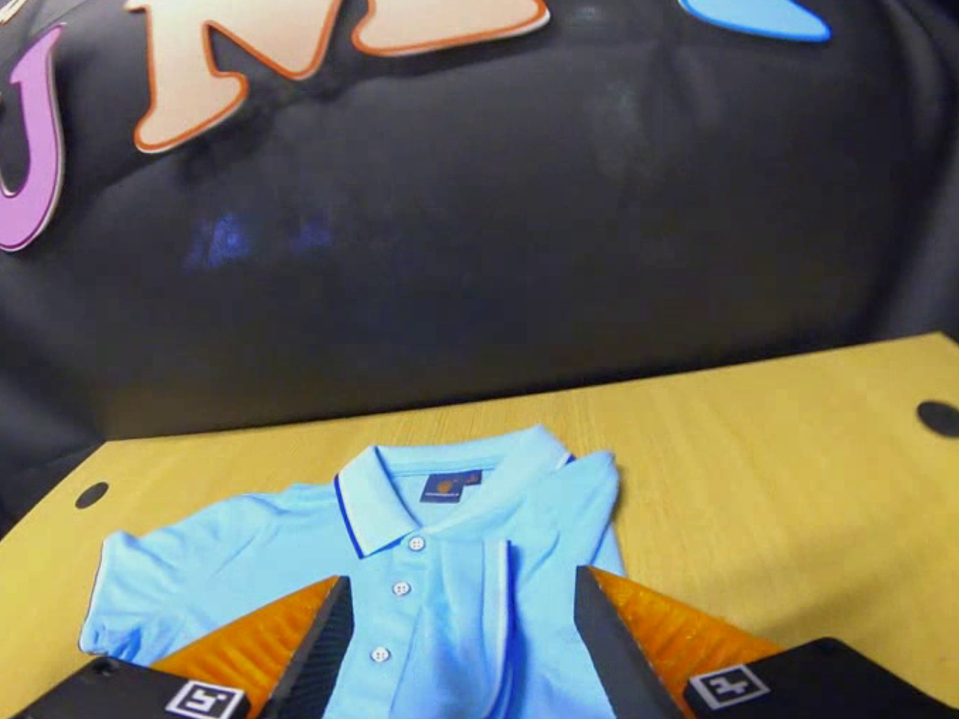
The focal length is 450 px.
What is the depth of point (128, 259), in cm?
32.7
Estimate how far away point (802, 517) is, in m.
0.189
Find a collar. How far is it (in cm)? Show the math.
Position in the image: (524, 453)
Endpoints: (342, 511), (551, 436)
Span in pixels = sqrt((551 - 342)^2 + (511 - 436)^2) = 222 px
Real span: about 15.6 cm
Distance = focal length * real span / span in pixels = 450 * 15.6 / 222 = 31.6 cm
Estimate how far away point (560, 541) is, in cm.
22.5
